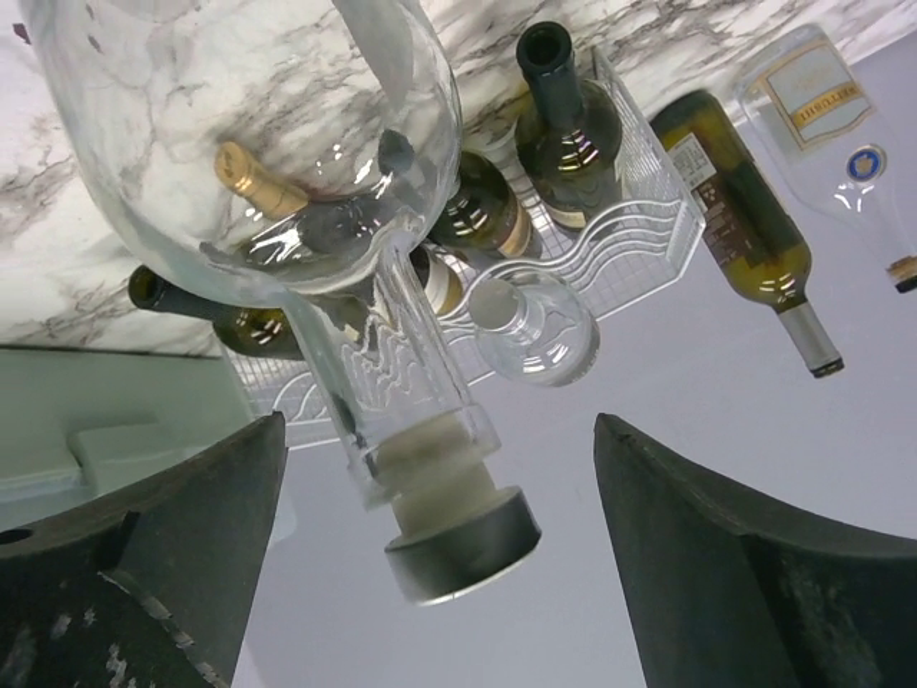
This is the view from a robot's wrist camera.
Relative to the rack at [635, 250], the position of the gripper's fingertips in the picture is lower.
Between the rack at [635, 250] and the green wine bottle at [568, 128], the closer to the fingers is the green wine bottle.
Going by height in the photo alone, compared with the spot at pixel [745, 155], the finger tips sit lower.
